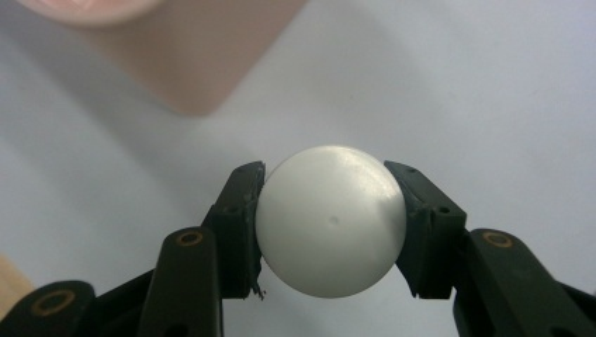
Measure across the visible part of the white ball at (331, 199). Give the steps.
Actual size ≈ 4.1 cm
Edges: (331, 146), (331, 296)
Size in pixels = 296 − 146 = 150 px
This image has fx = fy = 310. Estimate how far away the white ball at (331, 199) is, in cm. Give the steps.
Depth = focal length × actual size ÷ size in pixels = 310 × 4.1 ÷ 150 = 8.5 cm
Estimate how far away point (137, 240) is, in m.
0.20
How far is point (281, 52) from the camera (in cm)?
21.5
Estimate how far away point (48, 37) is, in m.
0.20
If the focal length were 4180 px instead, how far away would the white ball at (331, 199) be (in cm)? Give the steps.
Depth = focal length × actual size ÷ size in pixels = 4180 × 4.1 ÷ 150 = 114.3 cm
